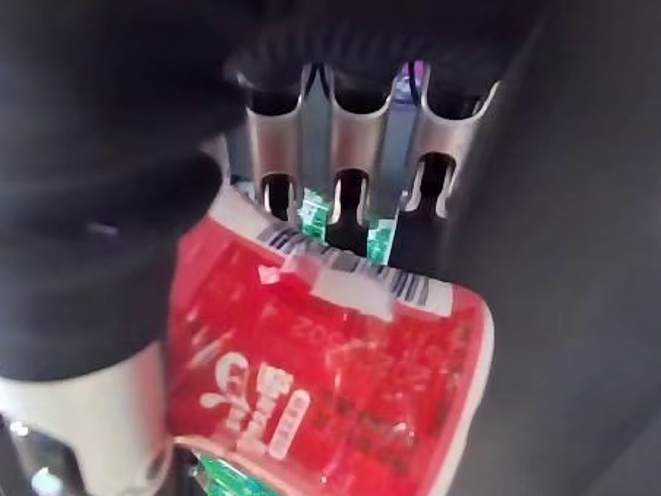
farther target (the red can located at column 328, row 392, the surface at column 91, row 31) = red can located at column 328, row 392
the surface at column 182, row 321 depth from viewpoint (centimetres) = 8.9
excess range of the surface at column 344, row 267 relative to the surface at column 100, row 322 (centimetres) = 4.0
